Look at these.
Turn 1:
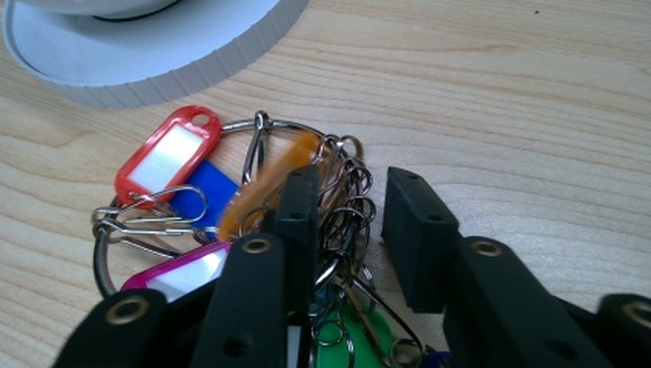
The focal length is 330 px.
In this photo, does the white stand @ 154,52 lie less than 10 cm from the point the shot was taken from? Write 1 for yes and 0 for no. 0
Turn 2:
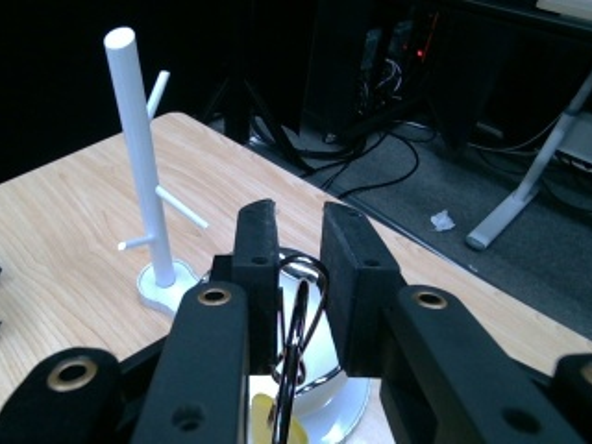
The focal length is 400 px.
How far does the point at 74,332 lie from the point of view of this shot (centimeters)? 37.6 cm
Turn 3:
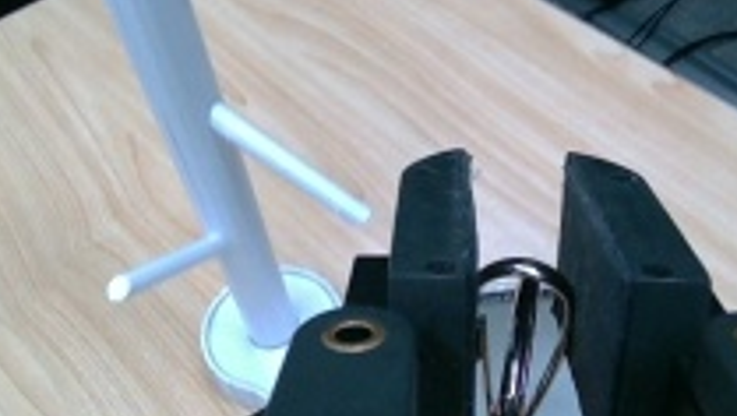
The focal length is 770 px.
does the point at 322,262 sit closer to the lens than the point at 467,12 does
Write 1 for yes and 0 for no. 1
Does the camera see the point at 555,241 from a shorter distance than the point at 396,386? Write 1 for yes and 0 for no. 0
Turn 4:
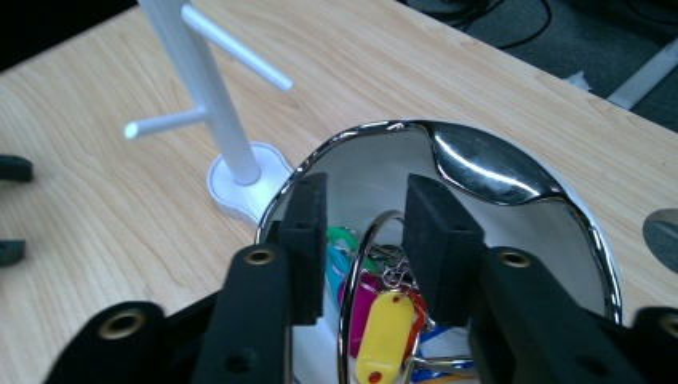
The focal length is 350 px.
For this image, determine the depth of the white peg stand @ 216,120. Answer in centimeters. 19.3 cm
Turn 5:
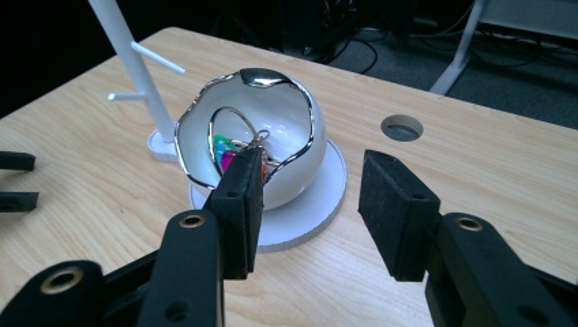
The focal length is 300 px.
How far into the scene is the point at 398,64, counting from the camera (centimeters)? 158.3 cm
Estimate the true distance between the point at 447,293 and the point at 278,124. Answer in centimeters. 25.4 cm
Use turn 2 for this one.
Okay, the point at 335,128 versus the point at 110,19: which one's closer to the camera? the point at 110,19
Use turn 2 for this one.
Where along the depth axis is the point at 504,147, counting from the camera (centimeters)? 187.2 cm
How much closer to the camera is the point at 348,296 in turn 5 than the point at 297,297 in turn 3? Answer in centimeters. 8.6 cm
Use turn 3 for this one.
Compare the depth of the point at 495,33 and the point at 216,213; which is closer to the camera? the point at 216,213
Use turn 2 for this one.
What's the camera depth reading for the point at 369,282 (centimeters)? 7.7 cm
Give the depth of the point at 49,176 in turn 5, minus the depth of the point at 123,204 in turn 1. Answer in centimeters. 25.2 cm
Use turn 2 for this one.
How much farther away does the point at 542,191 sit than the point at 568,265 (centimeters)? 28.1 cm
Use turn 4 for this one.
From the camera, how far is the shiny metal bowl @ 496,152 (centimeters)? 11.8 cm
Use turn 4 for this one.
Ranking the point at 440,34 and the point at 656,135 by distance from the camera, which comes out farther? the point at 440,34
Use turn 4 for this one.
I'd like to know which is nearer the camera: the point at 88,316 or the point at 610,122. the point at 88,316
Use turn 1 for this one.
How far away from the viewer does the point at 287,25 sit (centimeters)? 15.8 cm
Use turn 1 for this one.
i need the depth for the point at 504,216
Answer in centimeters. 11.0 cm
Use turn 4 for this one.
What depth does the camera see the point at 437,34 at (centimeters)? 33.7 cm
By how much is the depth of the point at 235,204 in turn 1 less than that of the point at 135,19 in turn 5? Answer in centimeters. 109.8 cm
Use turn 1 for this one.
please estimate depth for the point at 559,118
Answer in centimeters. 12.2 cm
